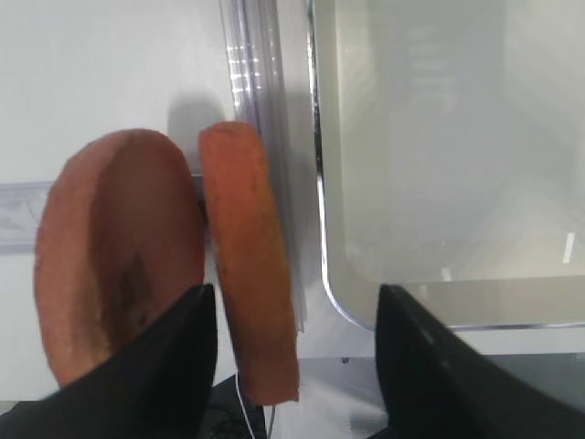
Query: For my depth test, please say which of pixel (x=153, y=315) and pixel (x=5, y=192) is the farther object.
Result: Probably pixel (x=5, y=192).
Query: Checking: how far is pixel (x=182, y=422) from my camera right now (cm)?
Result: Its depth is about 9.0 cm.
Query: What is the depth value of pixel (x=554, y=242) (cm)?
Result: 20.4 cm.
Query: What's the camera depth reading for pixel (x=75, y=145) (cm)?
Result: Maybe 19.9 cm.
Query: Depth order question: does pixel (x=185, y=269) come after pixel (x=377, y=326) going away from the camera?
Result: Yes
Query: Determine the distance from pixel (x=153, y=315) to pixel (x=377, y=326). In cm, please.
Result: approx 6.9 cm
